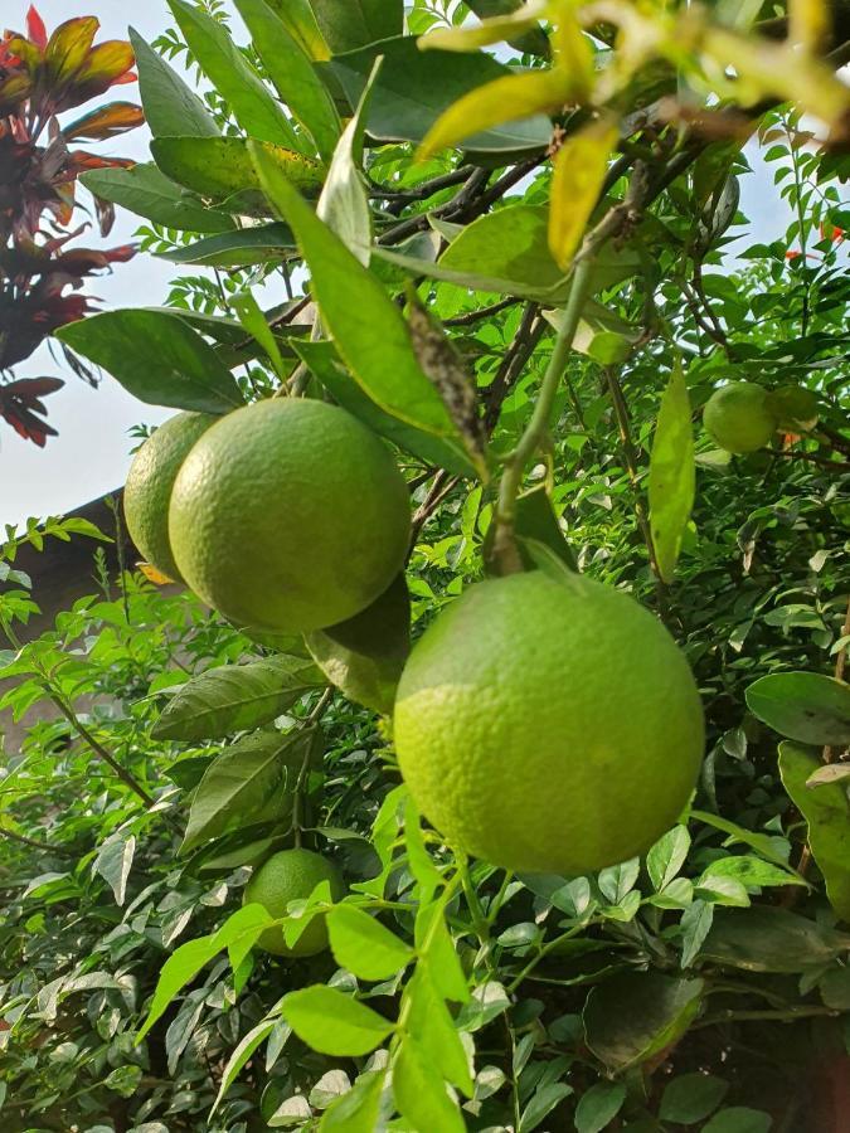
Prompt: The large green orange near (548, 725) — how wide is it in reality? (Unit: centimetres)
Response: I'd put it at 7.8 cm.

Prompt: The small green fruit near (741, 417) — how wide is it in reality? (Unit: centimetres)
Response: I'd put it at 3.7 cm.

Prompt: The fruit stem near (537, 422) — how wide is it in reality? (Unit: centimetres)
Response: I'd put it at 0.5 cm.

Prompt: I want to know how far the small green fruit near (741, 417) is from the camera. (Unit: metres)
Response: 0.713 m from the camera.

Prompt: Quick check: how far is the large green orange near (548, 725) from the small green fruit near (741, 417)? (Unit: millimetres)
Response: roughly 396 mm

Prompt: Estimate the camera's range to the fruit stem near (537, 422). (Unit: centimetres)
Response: About 36.5 cm.

